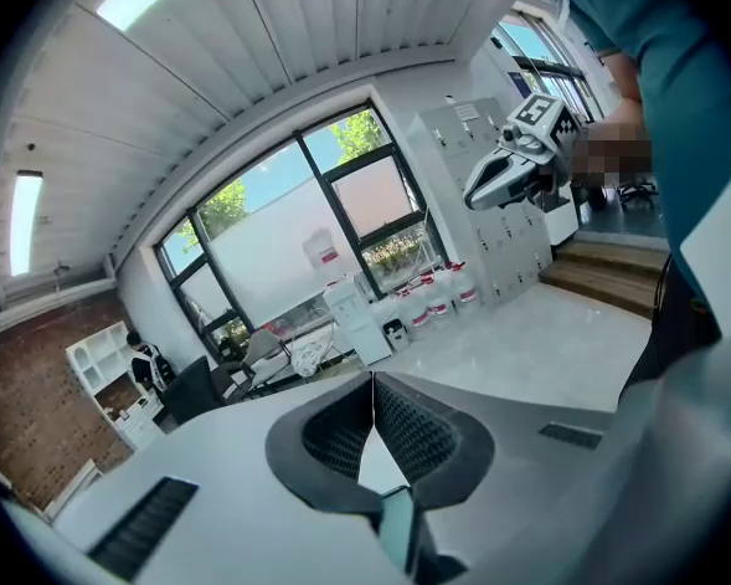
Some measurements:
Prompt: Next, the distance between the surface at (320, 327) and the surface at (480, 368).
Response: 218 cm.

Prompt: Next, the distance between the surface at (508, 290) and the surface at (305, 226).
Response: 263 cm.

Prompt: Next, the distance between the surface at (417, 179) and the surface at (211, 246).
Response: 321 cm.

Prompt: Which is the more faraway one, the surface at (508, 290) or the surface at (210, 316)?
Response: The surface at (210, 316).

Prompt: Which is at a greater distance from the camera, the surface at (480, 368) or the surface at (211, 246)?
Response: The surface at (211, 246).

Prompt: In this picture, how far from the camera is the surface at (417, 179)?
Response: 215 cm.

Prompt: Can you tell how far the surface at (305, 226) is from the camera?
Response: 244 cm.

